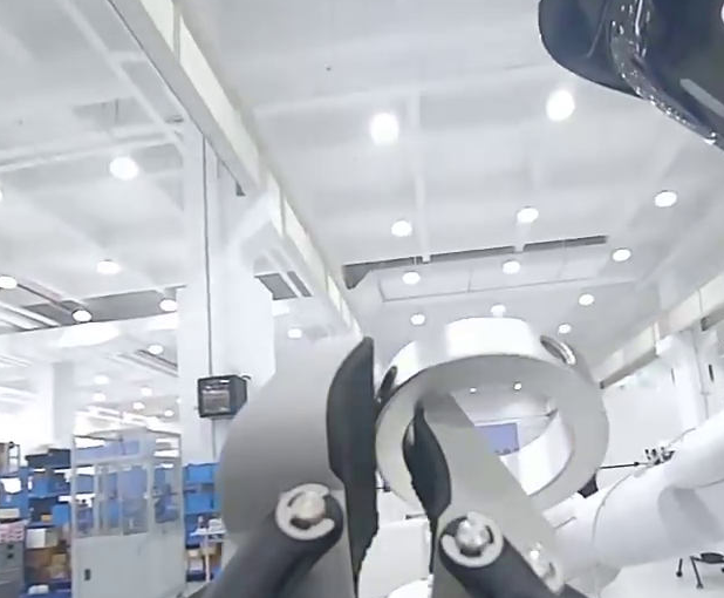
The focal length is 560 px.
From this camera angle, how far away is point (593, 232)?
25.650 feet

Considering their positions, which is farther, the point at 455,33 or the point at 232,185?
the point at 232,185

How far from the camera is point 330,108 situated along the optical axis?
19.300ft

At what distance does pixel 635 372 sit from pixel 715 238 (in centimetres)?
206.9

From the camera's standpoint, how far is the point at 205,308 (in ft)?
19.61

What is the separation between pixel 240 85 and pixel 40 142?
1.99 m

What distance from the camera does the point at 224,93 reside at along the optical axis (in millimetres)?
5656

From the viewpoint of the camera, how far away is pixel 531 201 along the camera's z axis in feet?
23.82

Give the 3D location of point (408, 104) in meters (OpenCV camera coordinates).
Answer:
(0.460, -1.877, 5.836)

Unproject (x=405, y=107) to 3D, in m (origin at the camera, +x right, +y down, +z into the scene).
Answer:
(0.439, -1.864, 5.866)

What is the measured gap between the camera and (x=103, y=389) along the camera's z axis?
7517 mm

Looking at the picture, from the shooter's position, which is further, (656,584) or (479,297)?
(479,297)

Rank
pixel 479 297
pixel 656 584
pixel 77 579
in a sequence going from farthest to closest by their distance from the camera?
pixel 479 297, pixel 77 579, pixel 656 584

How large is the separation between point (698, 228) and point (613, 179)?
1.73 meters

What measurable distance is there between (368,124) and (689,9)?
6.06m

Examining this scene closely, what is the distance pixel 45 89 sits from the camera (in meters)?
5.12

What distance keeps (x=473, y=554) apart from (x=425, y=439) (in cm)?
3.7

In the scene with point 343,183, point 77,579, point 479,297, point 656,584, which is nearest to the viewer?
point 656,584

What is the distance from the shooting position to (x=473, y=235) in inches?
311.16

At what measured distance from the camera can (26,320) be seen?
764.7 cm

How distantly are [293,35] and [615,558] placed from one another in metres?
5.29

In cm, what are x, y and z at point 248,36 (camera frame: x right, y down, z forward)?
(-95.0, -219.0, 515.0)
